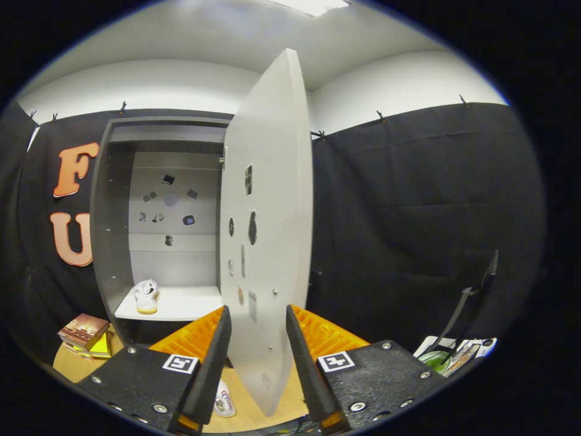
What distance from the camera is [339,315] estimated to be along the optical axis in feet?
3.452

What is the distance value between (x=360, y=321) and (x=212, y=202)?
1.051 metres

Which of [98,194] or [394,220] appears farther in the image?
[394,220]

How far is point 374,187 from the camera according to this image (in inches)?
38.69

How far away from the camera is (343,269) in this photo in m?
1.091

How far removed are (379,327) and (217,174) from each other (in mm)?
1181

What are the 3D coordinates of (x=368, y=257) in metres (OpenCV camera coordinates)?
(0.418, 0.232, 0.976)

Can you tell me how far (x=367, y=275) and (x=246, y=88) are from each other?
6.155ft

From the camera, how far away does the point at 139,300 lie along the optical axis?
0.359 meters

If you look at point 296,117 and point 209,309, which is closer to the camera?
point 296,117

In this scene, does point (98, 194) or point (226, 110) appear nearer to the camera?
point (98, 194)

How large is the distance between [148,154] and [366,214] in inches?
42.45

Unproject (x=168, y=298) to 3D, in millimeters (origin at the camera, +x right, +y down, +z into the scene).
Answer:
(-372, 292, 484)

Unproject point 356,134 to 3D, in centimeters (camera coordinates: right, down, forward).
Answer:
(42.8, -59.0, 108.2)

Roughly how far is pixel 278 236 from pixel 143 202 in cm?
68.0

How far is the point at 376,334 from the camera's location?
2.722ft

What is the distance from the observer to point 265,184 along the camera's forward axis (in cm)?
20.7

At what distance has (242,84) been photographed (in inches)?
53.13

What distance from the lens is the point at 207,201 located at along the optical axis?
28.57 inches

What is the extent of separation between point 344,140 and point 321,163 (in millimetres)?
241

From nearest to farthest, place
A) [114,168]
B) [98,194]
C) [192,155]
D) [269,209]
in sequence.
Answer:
[269,209] → [98,194] → [114,168] → [192,155]

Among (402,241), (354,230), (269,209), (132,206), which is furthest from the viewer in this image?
(354,230)

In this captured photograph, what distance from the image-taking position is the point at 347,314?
1.007 meters
